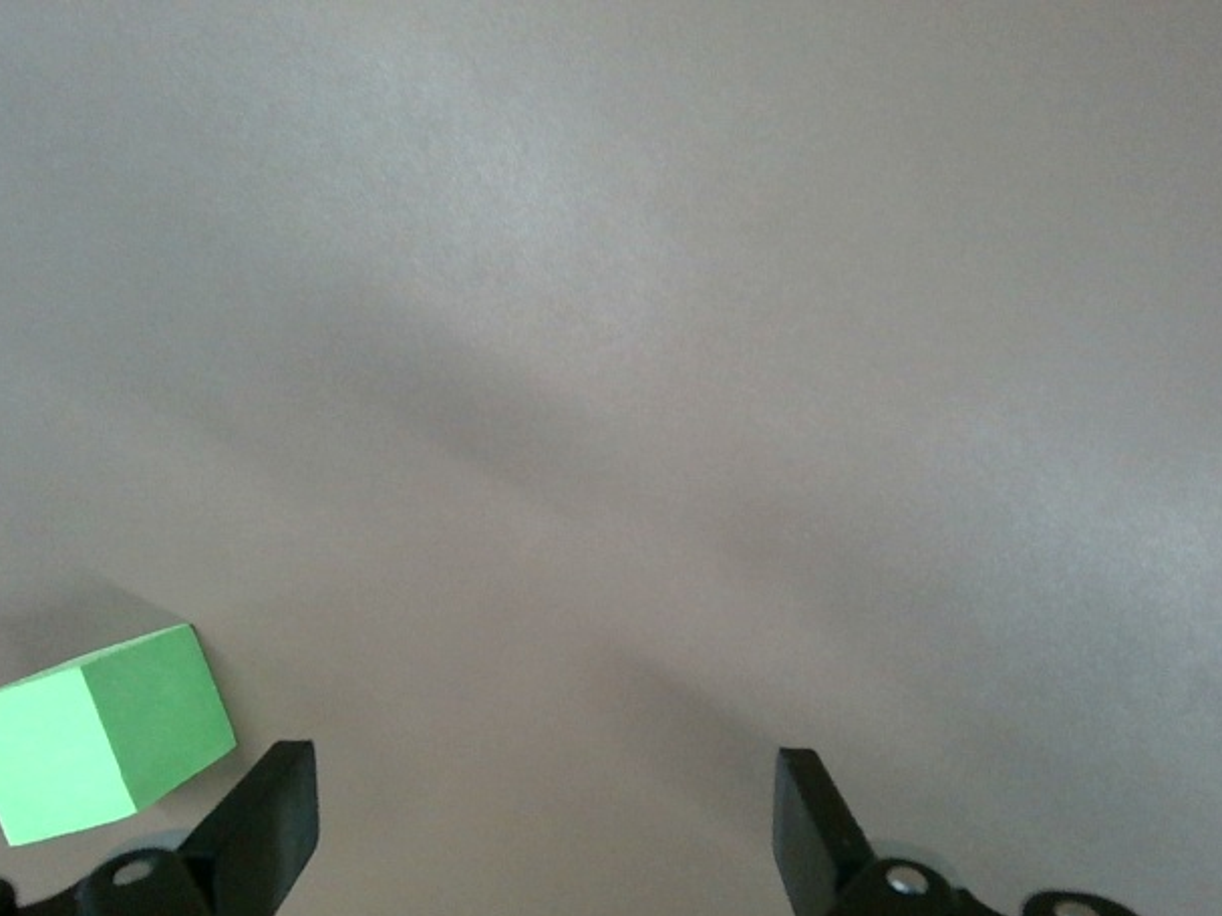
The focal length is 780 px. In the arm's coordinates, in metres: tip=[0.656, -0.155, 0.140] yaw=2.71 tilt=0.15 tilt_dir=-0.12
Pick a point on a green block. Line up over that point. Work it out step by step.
Green block: at (87, 739)
Where the gripper would land: (622, 600)
Offset right in the picture ≈ -0.193 m
Offset up in the picture ≈ -0.043 m
Picture right, in the arm's axes = (cos(yaw), sin(yaw)) = (cos(2.71), sin(2.71)) = (-0.908, 0.418)
Picture up, in the arm's axes = (-sin(yaw), cos(yaw)) = (-0.418, -0.908)
Move = offset right × picture right + offset up × picture up = -0.193 × (-0.908, 0.418) + (-0.043) × (-0.418, -0.908) = (0.193, -0.042) m
Target = tip + move = (0.656, -0.155) + (0.193, -0.042) = (0.849, -0.197) m
Distance to move = √(0.193² + (-0.042)²) = 0.198 m
Lined up before moving (within 0.02 m)? 0.198 ≥ 0.02, so no
